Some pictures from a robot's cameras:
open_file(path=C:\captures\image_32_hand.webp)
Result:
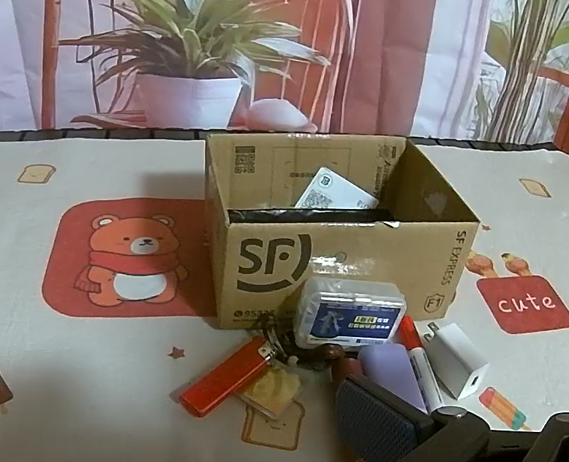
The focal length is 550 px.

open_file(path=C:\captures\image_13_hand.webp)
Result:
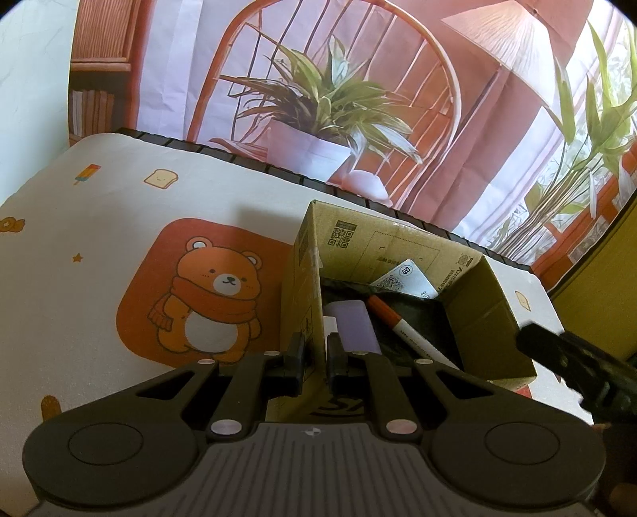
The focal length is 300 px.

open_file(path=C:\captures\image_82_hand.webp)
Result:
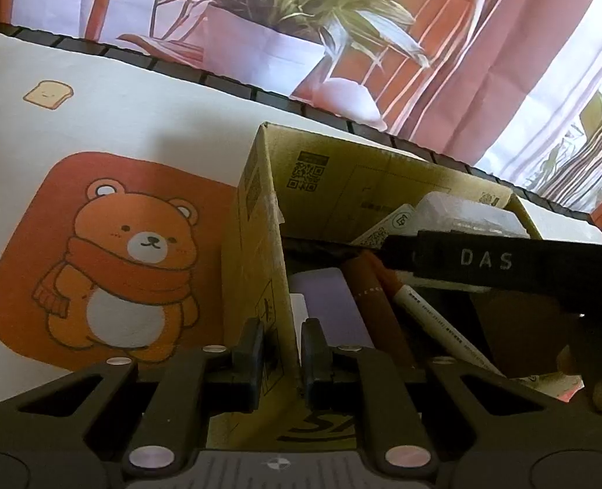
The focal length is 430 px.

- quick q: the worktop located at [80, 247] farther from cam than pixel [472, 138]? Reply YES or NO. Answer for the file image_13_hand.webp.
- NO.
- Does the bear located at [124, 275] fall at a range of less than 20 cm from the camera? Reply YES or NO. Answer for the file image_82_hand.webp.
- NO.
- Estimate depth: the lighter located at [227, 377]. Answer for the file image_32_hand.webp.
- The depth of the lighter located at [227, 377] is 37.8 cm.
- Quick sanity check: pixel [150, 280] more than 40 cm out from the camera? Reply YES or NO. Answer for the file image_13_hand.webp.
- NO.
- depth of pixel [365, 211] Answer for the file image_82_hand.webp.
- The z-distance from the camera to pixel [365, 211] is 27.8 cm.
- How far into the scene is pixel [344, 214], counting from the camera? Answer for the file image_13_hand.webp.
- The range from the camera to pixel [344, 214] is 26.0 cm.
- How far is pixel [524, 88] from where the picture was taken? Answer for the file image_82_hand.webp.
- Pixel [524, 88] appears at a camera distance of 49.2 cm.
